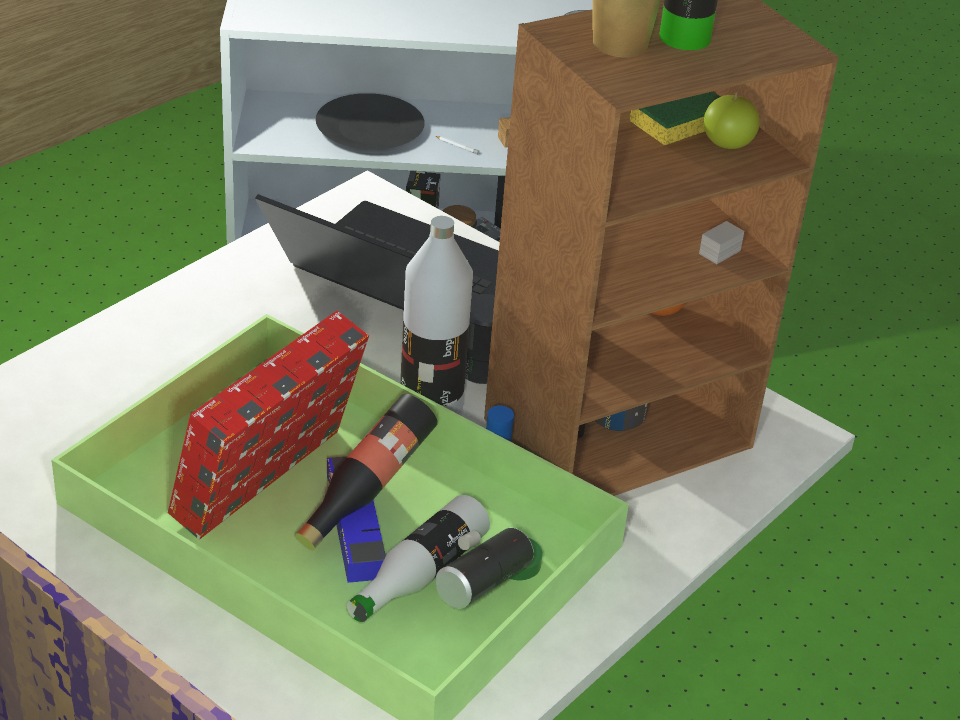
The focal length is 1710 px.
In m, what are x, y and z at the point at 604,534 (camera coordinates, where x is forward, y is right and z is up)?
(2.112, 0.153, -0.215)

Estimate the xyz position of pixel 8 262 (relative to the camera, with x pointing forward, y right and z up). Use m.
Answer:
(4.174, -1.148, 0.237)

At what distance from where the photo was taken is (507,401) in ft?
7.496

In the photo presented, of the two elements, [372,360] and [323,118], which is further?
[323,118]

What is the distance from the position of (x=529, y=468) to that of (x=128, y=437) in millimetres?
525

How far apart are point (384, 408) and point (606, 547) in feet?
1.263

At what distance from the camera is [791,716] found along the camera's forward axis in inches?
126.58

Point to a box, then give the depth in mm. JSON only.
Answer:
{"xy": [265, 423], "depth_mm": 2074}

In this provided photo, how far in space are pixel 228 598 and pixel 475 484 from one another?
0.384m

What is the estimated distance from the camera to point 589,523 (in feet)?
7.194

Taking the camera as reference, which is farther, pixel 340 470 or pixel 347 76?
pixel 347 76

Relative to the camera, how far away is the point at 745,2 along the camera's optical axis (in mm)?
2075

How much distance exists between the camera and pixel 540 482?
7.256 feet

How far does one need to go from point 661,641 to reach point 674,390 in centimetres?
126.1

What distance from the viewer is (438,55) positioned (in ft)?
12.128

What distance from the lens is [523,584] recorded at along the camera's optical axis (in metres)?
2.118

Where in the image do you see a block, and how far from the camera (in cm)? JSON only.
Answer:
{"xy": [721, 242], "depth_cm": 214.4}

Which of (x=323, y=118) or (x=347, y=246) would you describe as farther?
(x=323, y=118)

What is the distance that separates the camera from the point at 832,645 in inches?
132.41
